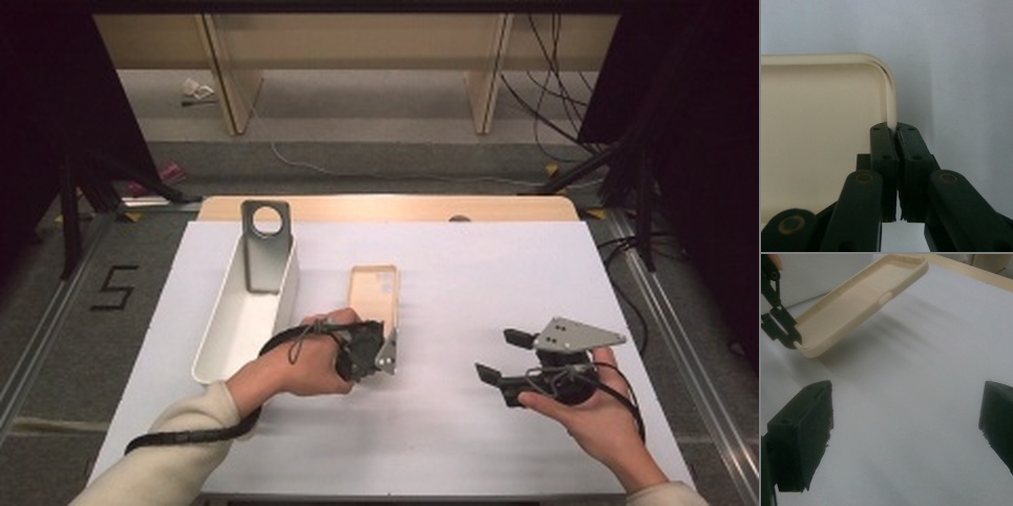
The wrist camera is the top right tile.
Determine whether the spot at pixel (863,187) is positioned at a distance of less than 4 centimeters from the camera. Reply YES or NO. NO
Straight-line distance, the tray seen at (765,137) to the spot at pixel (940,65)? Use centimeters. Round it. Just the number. 11
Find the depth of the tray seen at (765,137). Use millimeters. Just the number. 118
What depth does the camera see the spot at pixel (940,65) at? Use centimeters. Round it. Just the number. 13
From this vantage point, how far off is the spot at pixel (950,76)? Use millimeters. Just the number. 133
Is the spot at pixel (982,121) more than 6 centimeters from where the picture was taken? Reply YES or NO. YES
